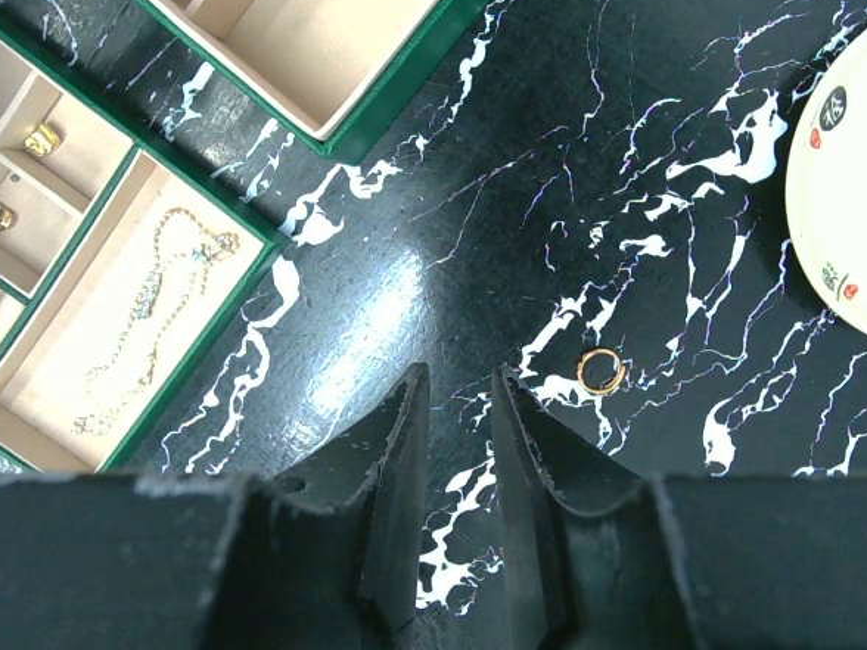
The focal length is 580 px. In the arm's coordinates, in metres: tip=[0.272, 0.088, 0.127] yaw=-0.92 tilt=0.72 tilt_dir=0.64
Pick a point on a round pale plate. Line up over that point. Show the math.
Round pale plate: pixel (858, 192)
Spot straight below the gripper: (459, 306)
Error right in the picture ≈ 0.178 m
Error up in the picture ≈ 0.052 m
Picture right, in the arm's axes = (cos(yaw), sin(yaw)) = (cos(-0.92), sin(-0.92)) = (0.606, -0.796)
Picture up, in the arm's axes = (-sin(yaw), cos(yaw)) = (0.796, 0.606)
Move = error right × picture right + error up × picture up = 0.178 × (0.606, -0.796) + 0.052 × (0.796, 0.606) = (0.149, -0.110) m
Goal = tip + move = (0.272, 0.088) + (0.149, -0.110) = (0.421, -0.022) m
Distance to move = √(0.149² + (-0.110)²) = 0.185 m
Lined up already (within 0.02 m)? 0.185 ≥ 0.02, so no
